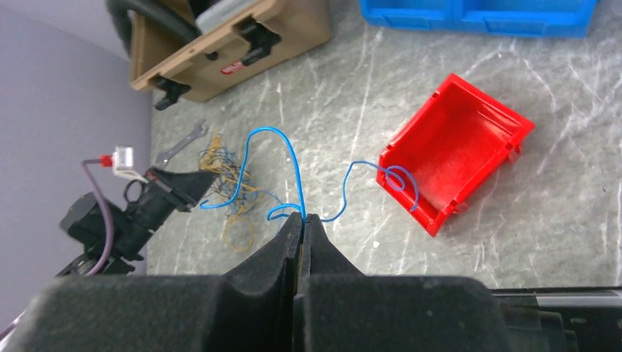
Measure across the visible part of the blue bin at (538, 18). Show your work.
Physical size ≈ 29.6 cm
Opposite edges: (366, 19), (590, 19)
Size in pixels = 590 - 366 = 224 px
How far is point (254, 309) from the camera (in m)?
0.05
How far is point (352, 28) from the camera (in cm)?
60.2
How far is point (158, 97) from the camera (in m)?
0.98
